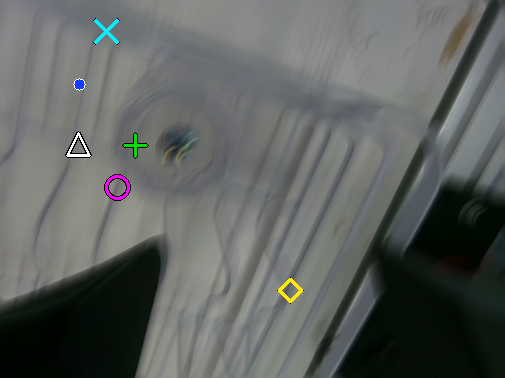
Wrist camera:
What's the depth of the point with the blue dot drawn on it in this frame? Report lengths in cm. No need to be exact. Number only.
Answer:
22
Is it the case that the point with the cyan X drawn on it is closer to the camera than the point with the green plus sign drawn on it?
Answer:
no
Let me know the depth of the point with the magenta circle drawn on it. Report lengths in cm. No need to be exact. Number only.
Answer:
25
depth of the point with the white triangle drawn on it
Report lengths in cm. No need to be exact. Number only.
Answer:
23
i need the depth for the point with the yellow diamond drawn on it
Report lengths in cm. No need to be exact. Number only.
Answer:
28
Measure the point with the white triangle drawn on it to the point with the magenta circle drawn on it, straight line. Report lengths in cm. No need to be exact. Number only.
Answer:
4
